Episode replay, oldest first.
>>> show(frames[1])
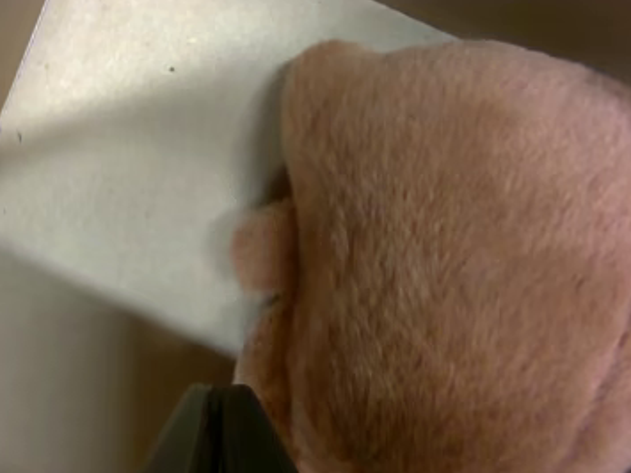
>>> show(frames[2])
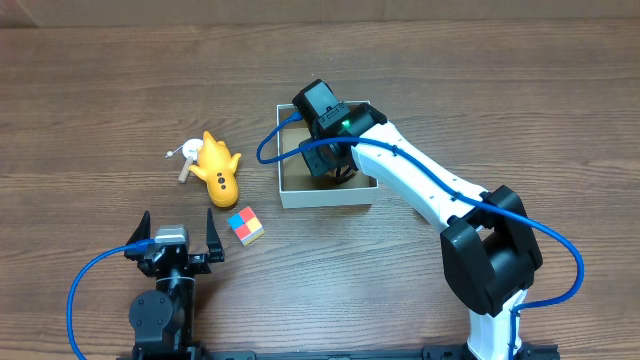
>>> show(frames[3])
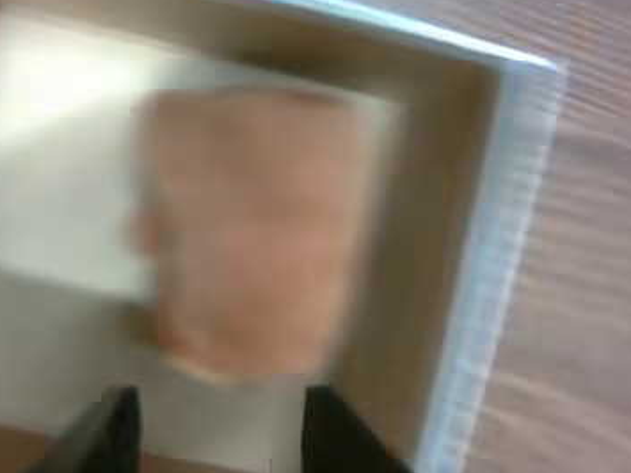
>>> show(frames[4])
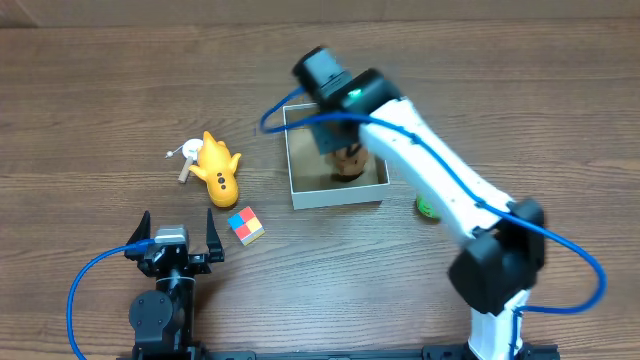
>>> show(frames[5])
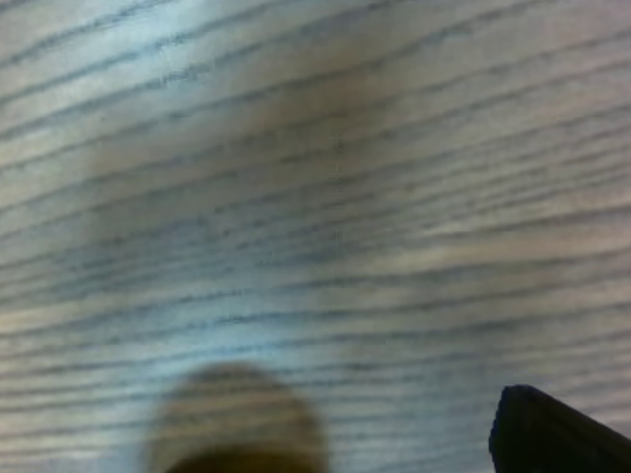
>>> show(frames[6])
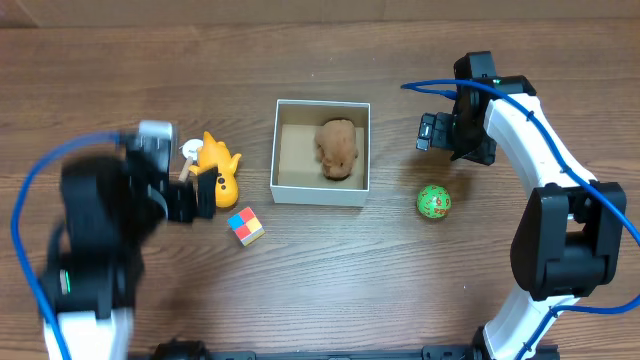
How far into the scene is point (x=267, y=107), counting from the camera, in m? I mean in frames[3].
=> Approximately 0.174 m.
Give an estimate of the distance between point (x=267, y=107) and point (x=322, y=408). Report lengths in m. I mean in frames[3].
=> Around 0.109 m.
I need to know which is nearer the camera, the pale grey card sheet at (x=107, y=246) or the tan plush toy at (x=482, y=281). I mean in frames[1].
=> The closer one is the tan plush toy.
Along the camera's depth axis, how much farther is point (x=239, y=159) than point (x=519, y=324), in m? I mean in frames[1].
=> Just about 0.070 m.
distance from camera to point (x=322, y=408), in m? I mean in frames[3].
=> Depth: 0.087 m.
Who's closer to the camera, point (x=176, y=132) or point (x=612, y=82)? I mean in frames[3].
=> That's point (x=176, y=132).
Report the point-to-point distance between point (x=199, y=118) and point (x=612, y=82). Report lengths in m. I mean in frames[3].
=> Best guess: 0.207 m.
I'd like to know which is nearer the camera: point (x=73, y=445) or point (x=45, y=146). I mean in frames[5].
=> It's point (x=45, y=146).
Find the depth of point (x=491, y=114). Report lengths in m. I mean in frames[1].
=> Point (x=491, y=114) sits about 0.105 m away.
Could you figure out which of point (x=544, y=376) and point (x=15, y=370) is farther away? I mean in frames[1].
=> Point (x=15, y=370), by depth.
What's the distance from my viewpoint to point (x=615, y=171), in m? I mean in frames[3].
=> 0.295 m or so.
